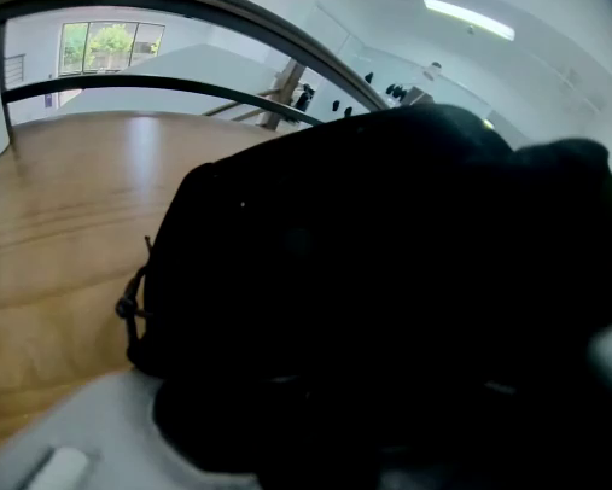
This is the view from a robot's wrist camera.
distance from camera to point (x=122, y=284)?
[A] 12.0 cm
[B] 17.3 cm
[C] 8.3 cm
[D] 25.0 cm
[C] 8.3 cm
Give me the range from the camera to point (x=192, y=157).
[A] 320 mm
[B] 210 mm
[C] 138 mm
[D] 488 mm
[B] 210 mm
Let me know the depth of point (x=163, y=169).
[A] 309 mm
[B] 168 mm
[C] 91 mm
[B] 168 mm
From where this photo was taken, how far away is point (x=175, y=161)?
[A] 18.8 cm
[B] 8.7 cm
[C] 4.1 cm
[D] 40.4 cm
[A] 18.8 cm
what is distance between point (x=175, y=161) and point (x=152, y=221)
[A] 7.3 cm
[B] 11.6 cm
[B] 11.6 cm
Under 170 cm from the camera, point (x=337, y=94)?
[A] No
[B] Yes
[A] No
